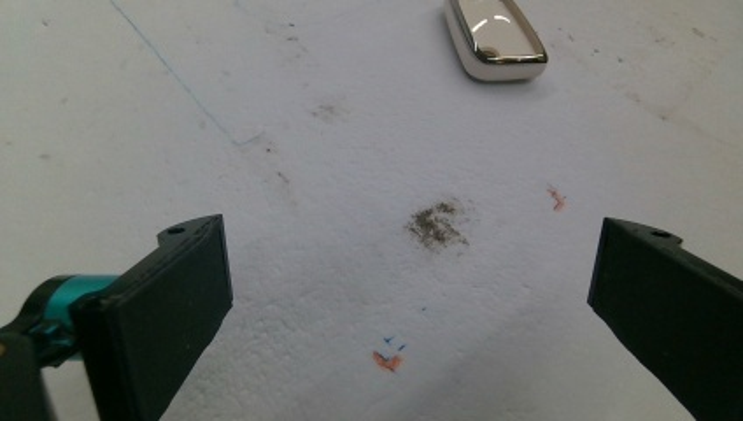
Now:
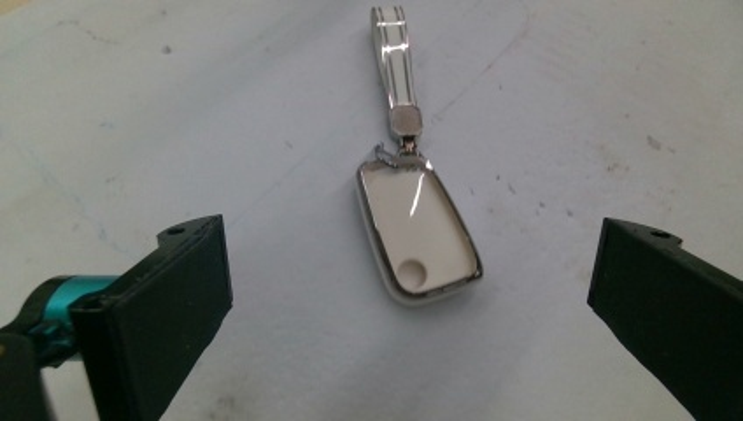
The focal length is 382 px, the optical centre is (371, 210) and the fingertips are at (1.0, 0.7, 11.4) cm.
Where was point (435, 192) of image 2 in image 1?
[511, 12]
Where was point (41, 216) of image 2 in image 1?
out of view
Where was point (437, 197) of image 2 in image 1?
[513, 15]
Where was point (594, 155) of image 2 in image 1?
[644, 31]
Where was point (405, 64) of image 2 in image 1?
out of view
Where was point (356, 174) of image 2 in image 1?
out of view
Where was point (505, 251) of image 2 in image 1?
[564, 69]
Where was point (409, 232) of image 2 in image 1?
[487, 33]
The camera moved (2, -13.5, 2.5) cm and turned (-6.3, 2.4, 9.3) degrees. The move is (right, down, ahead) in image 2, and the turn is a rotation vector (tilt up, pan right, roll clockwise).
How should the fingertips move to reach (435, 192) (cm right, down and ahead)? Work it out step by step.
Same point in image 1: (511, 12)
Lens distortion: small
With the camera's turn undone = (511, 12) rotated by (6.3, -2.4, -9.3) degrees = (463, -62)
Disparity in y = -62 - 192 = -254 px
Pixels from centre = -62 - 210 = -272 px
Depth = (focal length * move down - pixels from centre * move ahead) / disparity = (382 * (-13.5) - (-272) * 2.5) / (-254) = (-5157 - (-680)) / (-254) = -4477 / (-254) = 17.6 cm
Right of the camera = (x - centre x) * depth / focal length = (435 - 371) * 17.6 / 382 = 2.9 cm
Down from the camera = (y - centre y) * depth / focal length = (192 - 210) * 17.6 / 382 = -0.8 cm
Offset = (right, down, depth) - fingertips = (2.9, -0.8, 17.6) - (1.0, 0.7, 11.4) = (1.9, -1.5, 6.2) cm
Between the fingers? no
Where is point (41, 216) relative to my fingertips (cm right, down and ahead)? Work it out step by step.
Same point in image 1: out of view, so can't triangulate
Depth by eye ≈ 17.5 cm
Right of the camera ≈ -15.3 cm
Down from the camera ≈ 0.3 cm
Offset = (right, down, depth) - fingertips = (-15.3, 0.3, 17.5) - (1.0, 0.7, 11.4) = (-16.3, -0.4, 6.1) cm
Between the fingers? no
